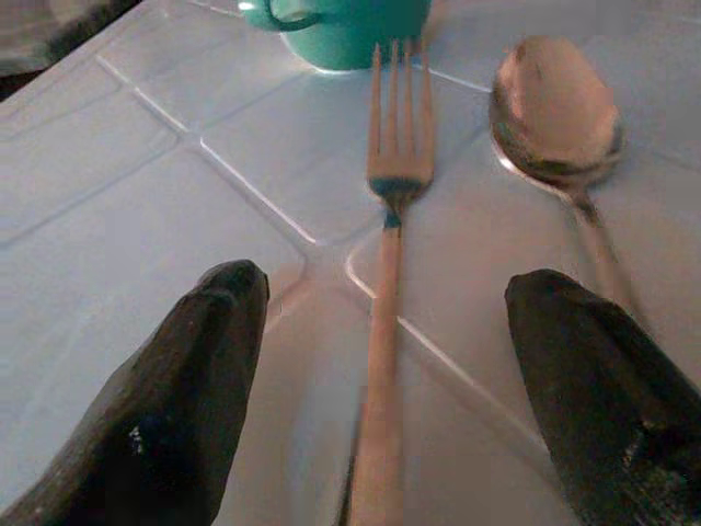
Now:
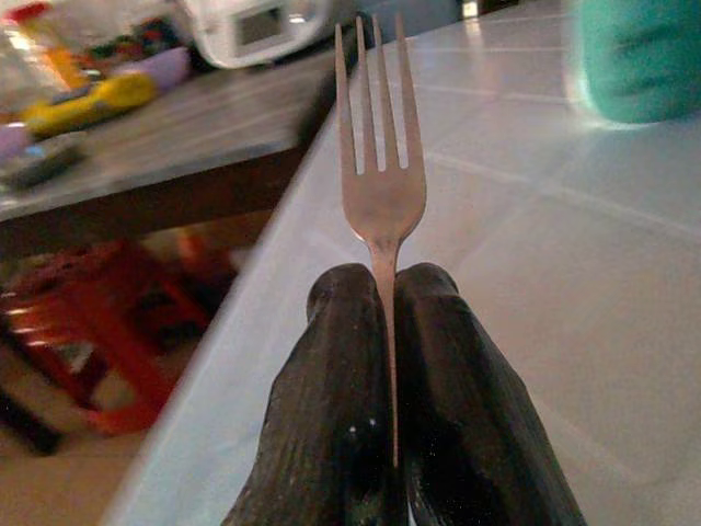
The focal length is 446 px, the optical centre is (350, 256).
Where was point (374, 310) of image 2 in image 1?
on the gripper
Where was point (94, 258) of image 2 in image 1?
out of view
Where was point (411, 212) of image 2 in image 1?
moved
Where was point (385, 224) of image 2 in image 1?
moved
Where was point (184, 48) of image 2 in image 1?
out of view
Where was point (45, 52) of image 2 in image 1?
out of view
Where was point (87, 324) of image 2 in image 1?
out of view
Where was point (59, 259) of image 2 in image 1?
out of view
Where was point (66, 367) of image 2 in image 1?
out of view
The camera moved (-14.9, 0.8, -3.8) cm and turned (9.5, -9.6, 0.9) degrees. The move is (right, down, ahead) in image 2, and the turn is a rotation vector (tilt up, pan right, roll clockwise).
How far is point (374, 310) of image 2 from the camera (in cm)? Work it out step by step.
Match in image 1: it moves with the camera, so can't triangulate
Depth ≈ 7.5 cm
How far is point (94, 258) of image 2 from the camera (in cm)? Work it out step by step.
Match in image 1: out of view, so can't triangulate
Depth ≈ 98.2 cm
